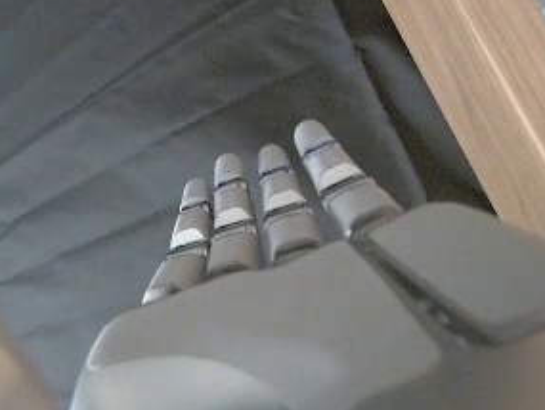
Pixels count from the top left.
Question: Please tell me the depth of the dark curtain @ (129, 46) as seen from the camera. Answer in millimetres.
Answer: 562 mm

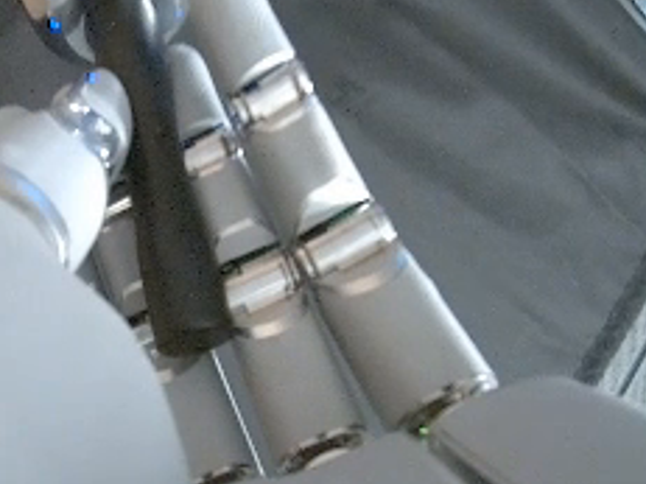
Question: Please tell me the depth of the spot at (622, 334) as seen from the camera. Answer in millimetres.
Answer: 784 mm

